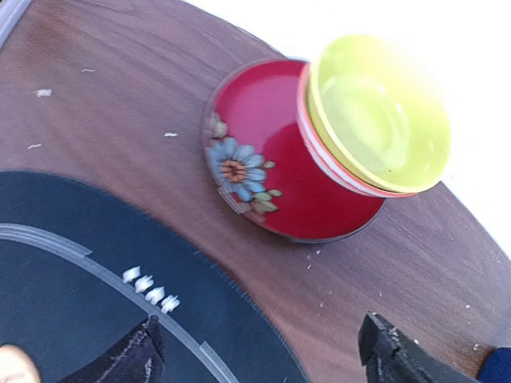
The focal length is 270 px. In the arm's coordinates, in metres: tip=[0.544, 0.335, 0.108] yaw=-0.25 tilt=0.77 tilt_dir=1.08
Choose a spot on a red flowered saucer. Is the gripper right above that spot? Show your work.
Red flowered saucer: at (267, 175)
Spot straight below the gripper: (235, 310)
Offset right in the picture ≈ 0.022 m
Offset up in the picture ≈ 0.096 m
Picture right, in the arm's axes = (cos(yaw), sin(yaw)) = (cos(-0.25), sin(-0.25)) = (0.969, -0.247)
Picture up, in the arm's axes = (-sin(yaw), cos(yaw)) = (0.247, 0.969)
Move = offset right × picture right + offset up × picture up = 0.022 × (0.969, -0.247) + 0.096 × (0.247, 0.969) = (0.045, 0.088) m
New position = tip + move = (0.544, 0.335) + (0.045, 0.088) = (0.589, 0.423) m
Distance to move = √(0.045² + 0.088²) = 0.099 m
Lined up (within 0.02 m)? 0.099 ≥ 0.02, so no
